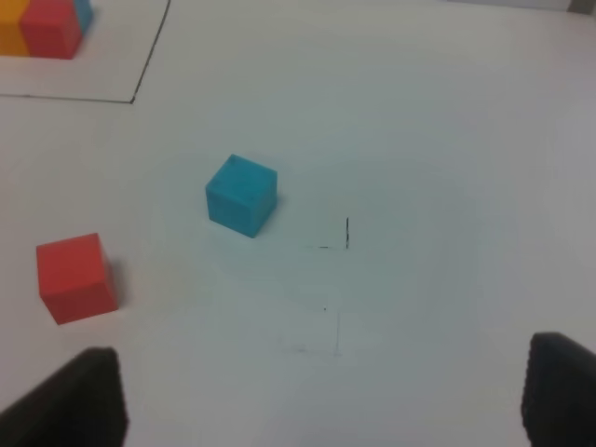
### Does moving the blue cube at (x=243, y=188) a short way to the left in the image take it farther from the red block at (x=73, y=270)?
no

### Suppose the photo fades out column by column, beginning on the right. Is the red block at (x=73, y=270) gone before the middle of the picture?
no

